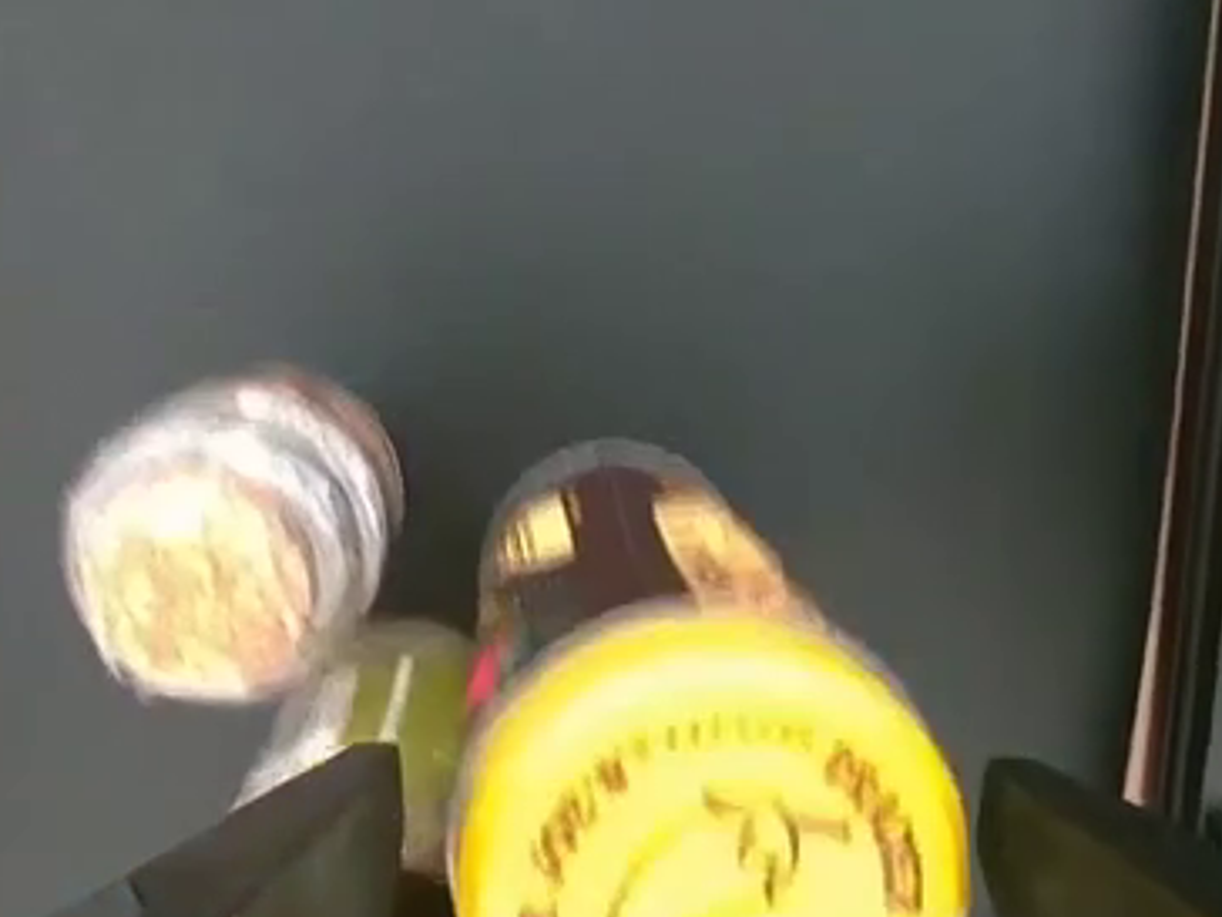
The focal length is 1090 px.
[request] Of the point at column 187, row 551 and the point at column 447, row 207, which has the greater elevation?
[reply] The point at column 187, row 551.
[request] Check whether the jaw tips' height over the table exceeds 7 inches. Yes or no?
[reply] No.
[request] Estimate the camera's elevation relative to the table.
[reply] Approximately 7.6 inches.
